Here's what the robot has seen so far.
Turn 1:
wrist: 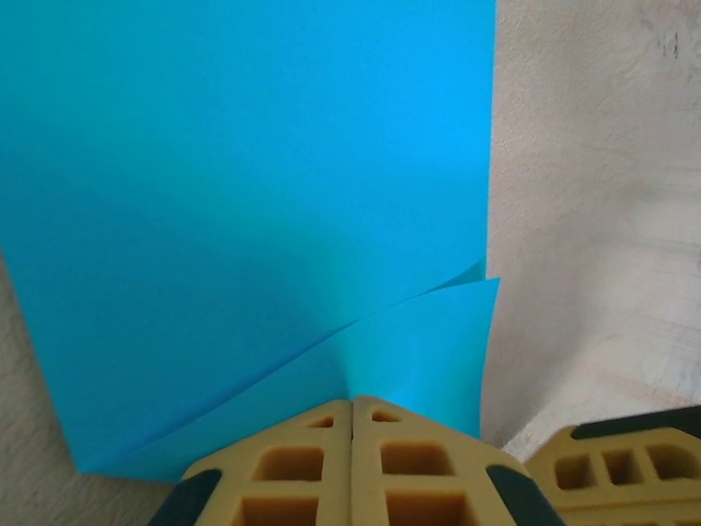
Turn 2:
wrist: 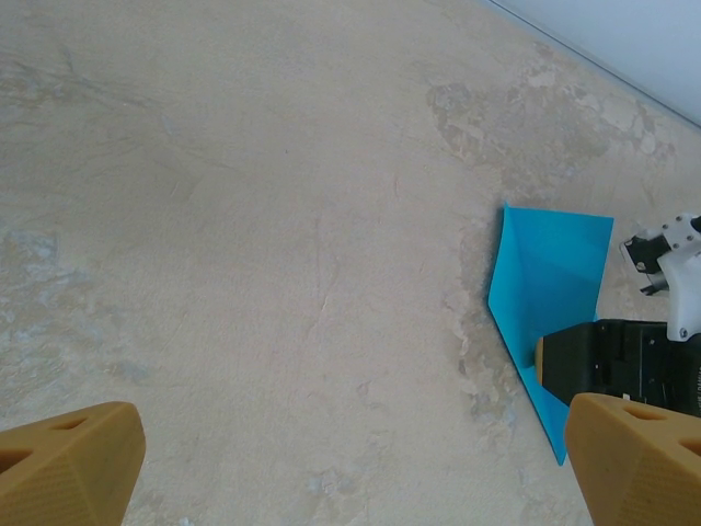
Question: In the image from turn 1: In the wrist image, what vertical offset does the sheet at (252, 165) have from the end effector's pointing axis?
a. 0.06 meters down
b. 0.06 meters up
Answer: b

